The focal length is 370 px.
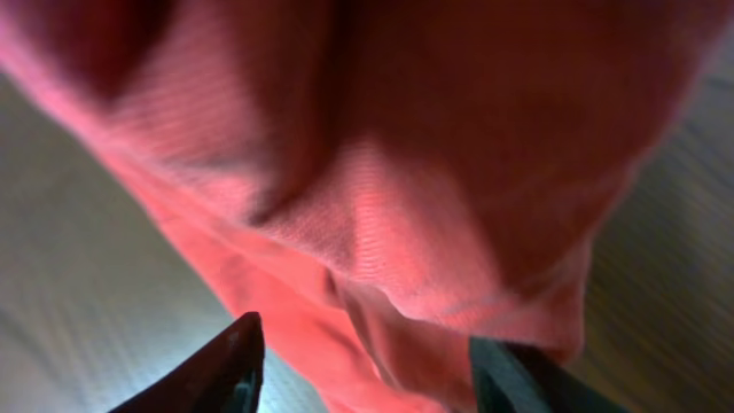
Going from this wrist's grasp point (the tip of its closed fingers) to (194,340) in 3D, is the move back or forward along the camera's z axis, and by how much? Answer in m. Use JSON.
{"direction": "forward", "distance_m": 0.131}

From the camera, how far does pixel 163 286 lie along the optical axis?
23.9cm

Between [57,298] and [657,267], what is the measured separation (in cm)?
38.0

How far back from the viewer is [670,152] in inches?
9.89

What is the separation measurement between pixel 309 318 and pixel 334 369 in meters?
0.032

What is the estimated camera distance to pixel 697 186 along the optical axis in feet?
0.792

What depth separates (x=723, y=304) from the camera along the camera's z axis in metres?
0.216

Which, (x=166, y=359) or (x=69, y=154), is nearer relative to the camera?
(x=166, y=359)

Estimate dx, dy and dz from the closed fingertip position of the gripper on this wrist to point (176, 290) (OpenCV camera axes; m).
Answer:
(-0.120, 0.020, 0.142)

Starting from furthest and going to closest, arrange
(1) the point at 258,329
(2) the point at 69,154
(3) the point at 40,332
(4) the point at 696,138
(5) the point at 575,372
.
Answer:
(2) the point at 69,154 > (4) the point at 696,138 > (3) the point at 40,332 > (5) the point at 575,372 > (1) the point at 258,329

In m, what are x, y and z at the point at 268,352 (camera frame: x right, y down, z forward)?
(-0.056, 0.088, 0.220)

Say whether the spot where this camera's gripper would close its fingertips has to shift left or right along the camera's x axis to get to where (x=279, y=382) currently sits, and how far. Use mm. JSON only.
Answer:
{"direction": "left", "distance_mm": 49}

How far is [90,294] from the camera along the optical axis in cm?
24.0

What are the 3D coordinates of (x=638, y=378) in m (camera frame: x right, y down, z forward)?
(0.153, 0.096, 0.205)

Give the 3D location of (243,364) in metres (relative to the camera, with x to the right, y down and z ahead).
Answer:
(-0.026, 0.034, 0.080)

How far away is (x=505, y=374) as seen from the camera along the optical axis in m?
0.072

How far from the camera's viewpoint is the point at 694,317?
0.214 metres

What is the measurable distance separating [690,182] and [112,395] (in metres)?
0.386

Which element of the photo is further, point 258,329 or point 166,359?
point 166,359

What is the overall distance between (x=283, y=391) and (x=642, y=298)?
0.716 feet

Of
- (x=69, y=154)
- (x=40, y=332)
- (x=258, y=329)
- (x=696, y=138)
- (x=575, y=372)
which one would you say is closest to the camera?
(x=258, y=329)

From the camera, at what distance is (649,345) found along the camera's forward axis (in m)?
0.210

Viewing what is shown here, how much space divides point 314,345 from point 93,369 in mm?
138

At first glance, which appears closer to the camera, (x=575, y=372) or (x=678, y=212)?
(x=575, y=372)

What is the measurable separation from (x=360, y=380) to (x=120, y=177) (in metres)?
0.220

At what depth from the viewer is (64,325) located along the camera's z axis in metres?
0.234

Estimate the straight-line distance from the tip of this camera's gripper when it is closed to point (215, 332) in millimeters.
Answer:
166
